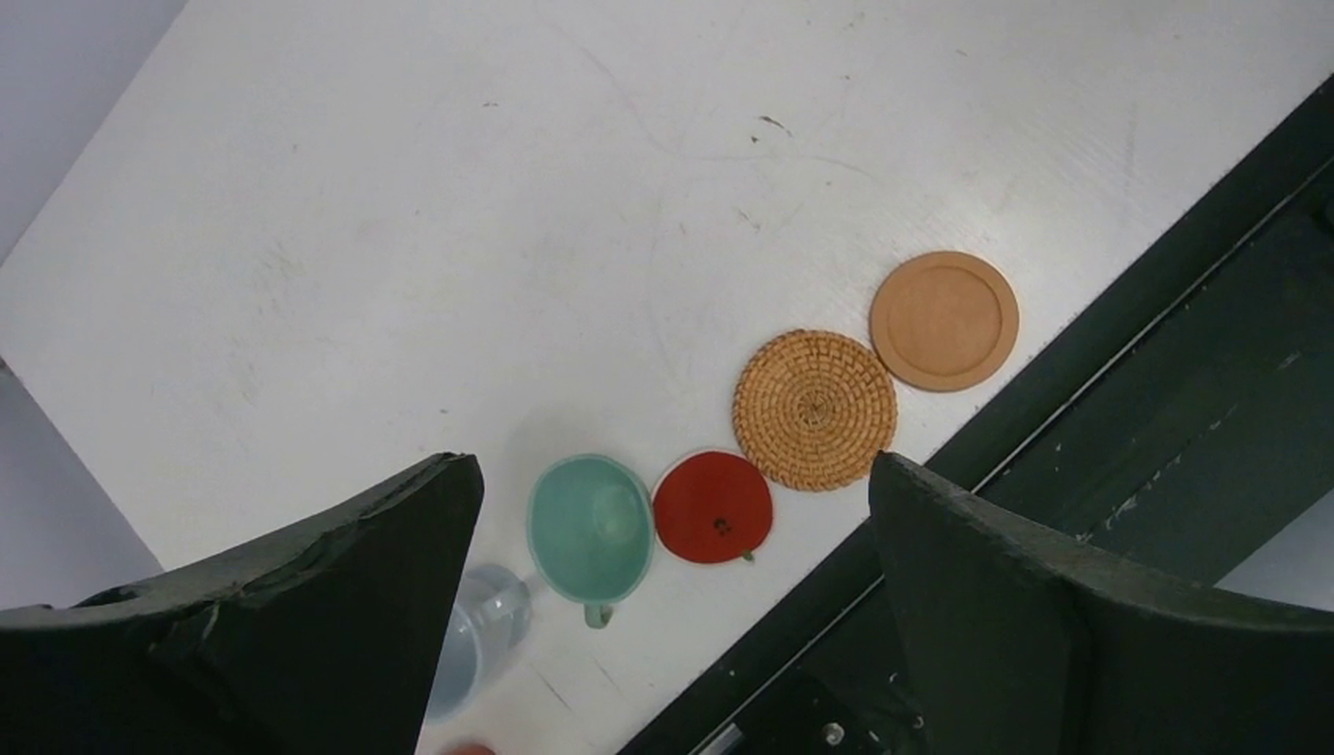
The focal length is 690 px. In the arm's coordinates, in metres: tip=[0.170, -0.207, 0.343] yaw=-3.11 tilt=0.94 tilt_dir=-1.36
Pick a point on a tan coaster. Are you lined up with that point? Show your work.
Tan coaster: at (944, 320)
Going straight down, the gripper lands at: (787, 431)
Offset right in the image ≈ 0.100 m
Offset up in the image ≈ 0.072 m
Image right, in the arm's axes = (cos(yaw), sin(yaw)) = (cos(-3.11), sin(-3.11)) = (-1.000, -0.032)
Image up, in the arm's axes = (-sin(yaw), cos(yaw)) = (0.032, -1.000)
Move = offset right · image right + offset up · image up = 0.100 · (-1.000, -0.032) + 0.072 · (0.032, -1.000) = (-0.098, -0.075) m
New position = tip + move = (0.170, -0.207) + (-0.098, -0.075) = (0.072, -0.282) m
Distance to move = √((-0.098)² + (-0.075)²) = 0.123 m
Lined up (within 0.02 m)? 0.123 ≥ 0.02, so no
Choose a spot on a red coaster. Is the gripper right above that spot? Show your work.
Red coaster: at (713, 507)
Going straight down, the gripper lands at: (787, 431)
Offset right in the image ≈ -0.052 m
Offset up in the image ≈ -0.053 m
Image right, in the arm's axes = (cos(yaw), sin(yaw)) = (cos(-3.11), sin(-3.11)) = (-1.000, -0.032)
Image up, in the arm's axes = (-sin(yaw), cos(yaw)) = (0.032, -1.000)
Move = offset right · image right + offset up · image up = -0.052 · (-1.000, -0.032) + (-0.053) · (0.032, -1.000) = (0.050, 0.055) m
New position = tip + move = (0.170, -0.207) + (0.050, 0.055) = (0.220, -0.152) m
Distance to move = √(0.050² + 0.055²) = 0.074 m
Lined up (within 0.02 m)? 0.074 ≥ 0.02, so no
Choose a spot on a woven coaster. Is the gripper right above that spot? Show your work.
Woven coaster: at (815, 409)
Going straight down, the gripper lands at: (787, 431)
Offset right in the image ≈ 0.018 m
Offset up in the image ≈ 0.014 m
Image right, in the arm's axes = (cos(yaw), sin(yaw)) = (cos(-3.11), sin(-3.11)) = (-1.000, -0.032)
Image up, in the arm's axes = (-sin(yaw), cos(yaw)) = (0.032, -1.000)
Move = offset right · image right + offset up · image up = 0.018 · (-1.000, -0.032) + 0.014 · (0.032, -1.000) = (-0.018, -0.015) m
New position = tip + move = (0.170, -0.207) + (-0.018, -0.015) = (0.152, -0.222) m
Distance to move = √((-0.018)² + (-0.015)²) = 0.023 m
Lined up (within 0.02 m)? 0.023 ≥ 0.02, so no
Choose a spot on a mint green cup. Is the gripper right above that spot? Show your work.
Mint green cup: at (590, 527)
Going straight down, the gripper lands at: (787, 431)
Offset right in the image ≈ -0.138 m
Offset up in the image ≈ -0.071 m
Image right, in the arm's axes = (cos(yaw), sin(yaw)) = (cos(-3.11), sin(-3.11)) = (-1.000, -0.032)
Image up, in the arm's axes = (-sin(yaw), cos(yaw)) = (0.032, -1.000)
Move = offset right · image right + offset up · image up = -0.138 · (-1.000, -0.032) + (-0.071) · (0.032, -1.000) = (0.136, 0.075) m
New position = tip + move = (0.170, -0.207) + (0.136, 0.075) = (0.306, -0.132) m
Distance to move = √(0.136² + 0.075²) = 0.155 m
Lined up (within 0.02 m)? 0.155 ≥ 0.02, so no
